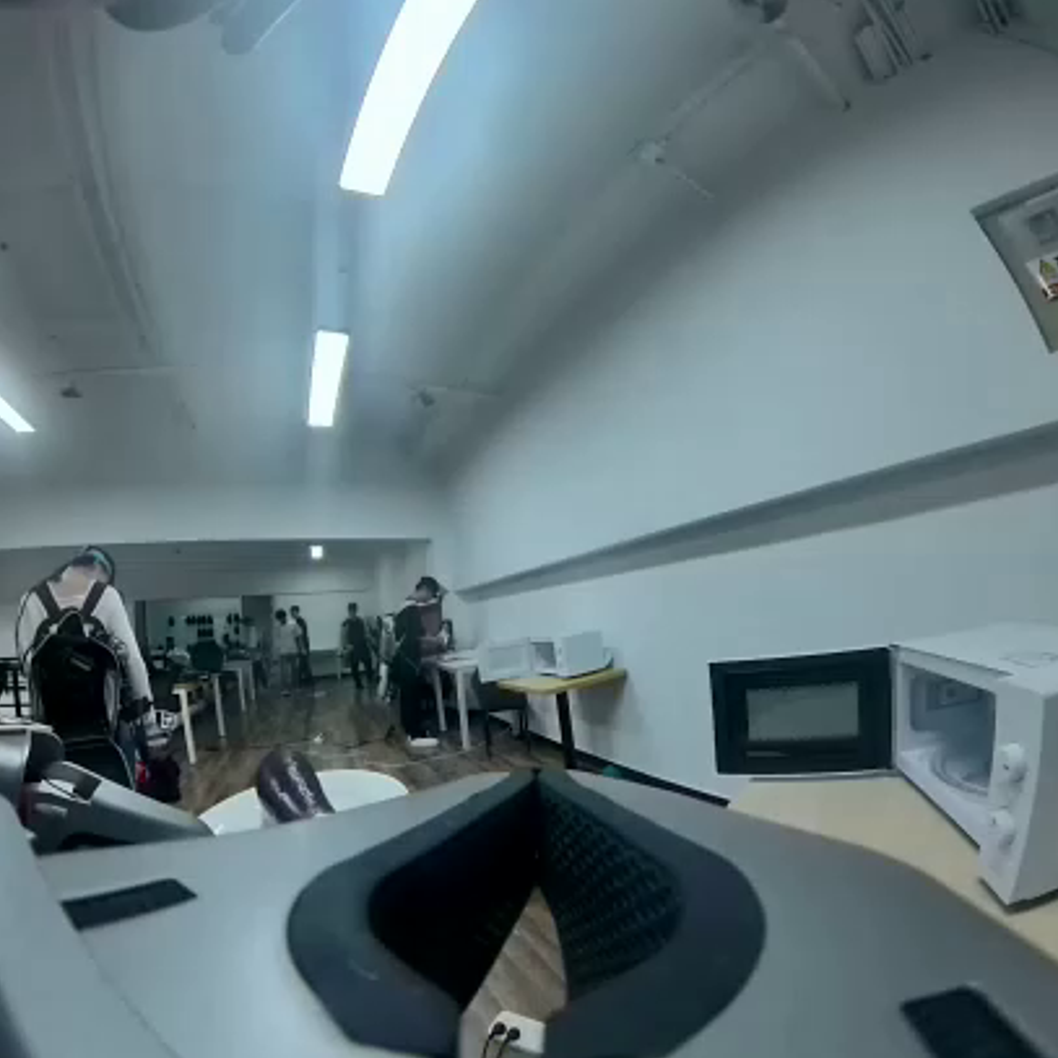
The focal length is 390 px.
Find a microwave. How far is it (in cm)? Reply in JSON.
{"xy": [562, 656], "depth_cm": 230.3}
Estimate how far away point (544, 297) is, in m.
2.314
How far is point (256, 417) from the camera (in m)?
3.381
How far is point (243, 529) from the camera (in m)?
3.736
